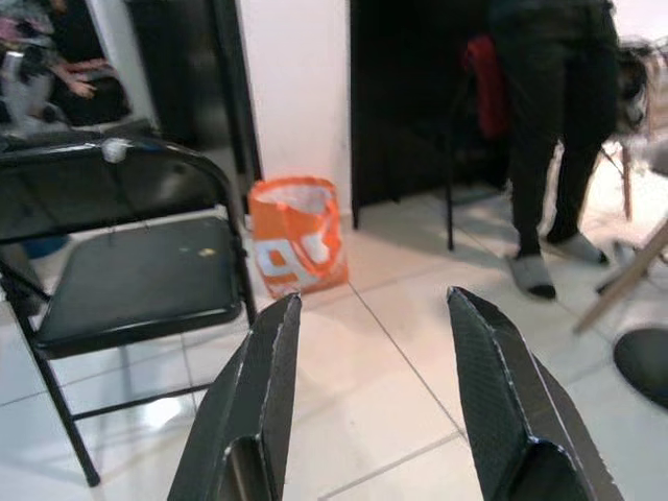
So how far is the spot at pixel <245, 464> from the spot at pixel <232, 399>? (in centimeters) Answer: I get 1.1 cm.
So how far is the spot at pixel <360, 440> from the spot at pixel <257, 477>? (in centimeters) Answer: I get 97.5 cm.
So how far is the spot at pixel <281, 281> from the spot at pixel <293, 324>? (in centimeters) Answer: I get 124.1 cm.
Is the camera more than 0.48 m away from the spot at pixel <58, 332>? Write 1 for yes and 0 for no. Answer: 1
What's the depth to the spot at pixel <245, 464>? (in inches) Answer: 2.6 in or so.
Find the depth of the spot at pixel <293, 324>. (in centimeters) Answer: Maybe 10.5 cm.
